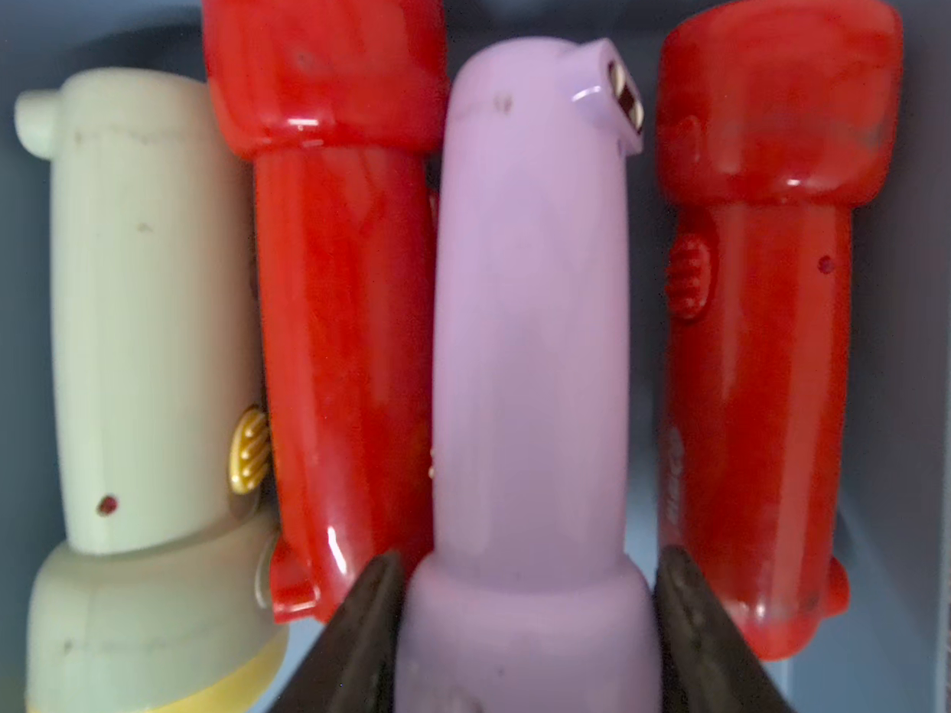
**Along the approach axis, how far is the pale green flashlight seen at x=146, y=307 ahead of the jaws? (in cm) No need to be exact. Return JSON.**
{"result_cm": 2}

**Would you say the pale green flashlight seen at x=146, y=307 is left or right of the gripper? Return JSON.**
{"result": "left"}

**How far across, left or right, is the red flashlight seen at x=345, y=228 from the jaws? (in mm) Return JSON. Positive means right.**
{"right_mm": -33}

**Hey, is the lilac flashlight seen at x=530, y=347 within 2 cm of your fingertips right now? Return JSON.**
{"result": false}

